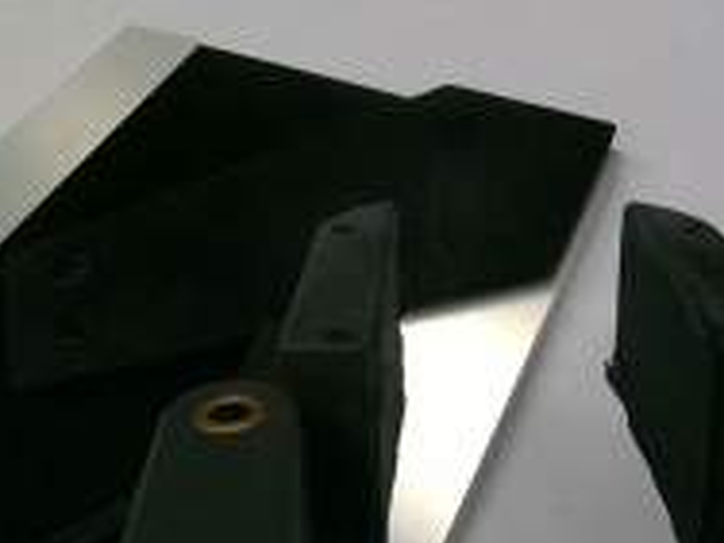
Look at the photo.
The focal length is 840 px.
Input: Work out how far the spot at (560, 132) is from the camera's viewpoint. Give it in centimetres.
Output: 21.9 cm
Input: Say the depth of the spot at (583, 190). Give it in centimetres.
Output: 20.6 cm
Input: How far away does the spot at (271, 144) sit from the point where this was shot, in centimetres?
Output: 22.7 cm
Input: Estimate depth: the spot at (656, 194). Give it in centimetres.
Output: 20.7 cm
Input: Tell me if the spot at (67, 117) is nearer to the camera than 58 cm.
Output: yes
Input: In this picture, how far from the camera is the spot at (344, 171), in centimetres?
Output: 21.9 cm
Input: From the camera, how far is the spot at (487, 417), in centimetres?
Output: 17.5 cm
